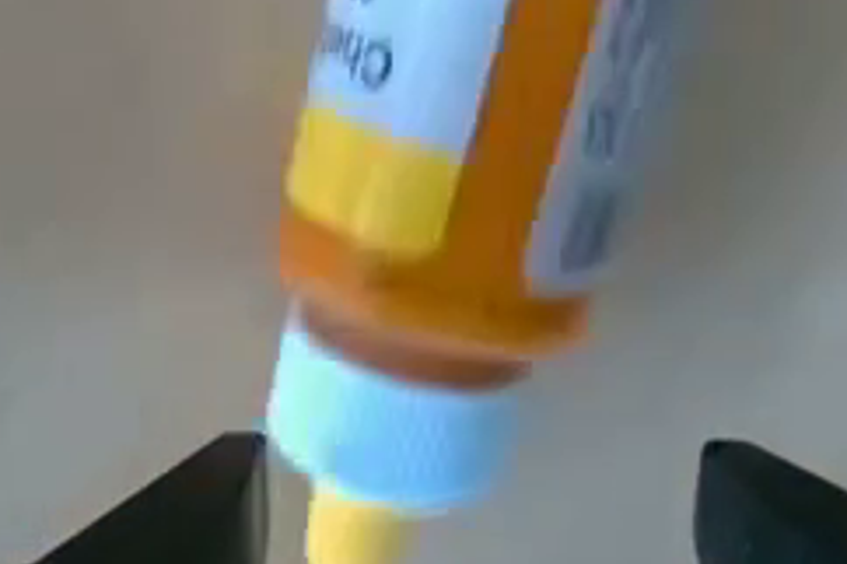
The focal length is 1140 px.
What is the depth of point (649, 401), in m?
0.16
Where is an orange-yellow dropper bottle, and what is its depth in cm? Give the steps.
Pixel: (495, 47)
Edges: (306, 92), (627, 167)
Span in the image = sqrt((627 - 306)**2 + (167 - 92)**2) = 330 px
Real span ~ 3.2 cm
Distance from the camera = focal length * real span / span in the image = 1140 * 3.2 / 330 = 11.1 cm
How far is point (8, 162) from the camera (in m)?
0.13
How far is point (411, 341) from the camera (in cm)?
11.2
